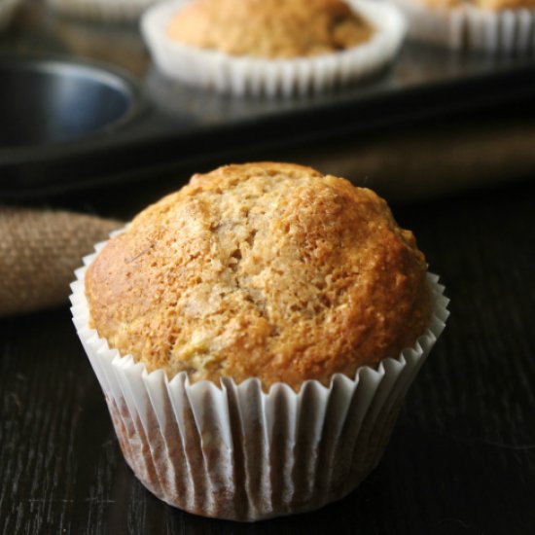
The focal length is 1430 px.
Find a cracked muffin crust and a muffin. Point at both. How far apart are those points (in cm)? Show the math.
Cracked muffin crust: pixel (261, 279), depth ≈ 27.6 cm
Muffin: pixel (256, 338), depth ≈ 26.9 cm
Gap in the image plane ≈ 1.1 cm
Depth gap = 27.6 − 26.9 = 0.7 cm
Distance = √(gap in the image plane² + depth gap²) = √(1.1² + 0.7²) = 1.3 cm
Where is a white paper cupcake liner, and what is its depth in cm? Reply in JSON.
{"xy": [252, 426], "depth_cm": 27.4}
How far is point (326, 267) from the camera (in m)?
0.277
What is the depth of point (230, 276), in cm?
27.8
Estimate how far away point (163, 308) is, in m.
0.276
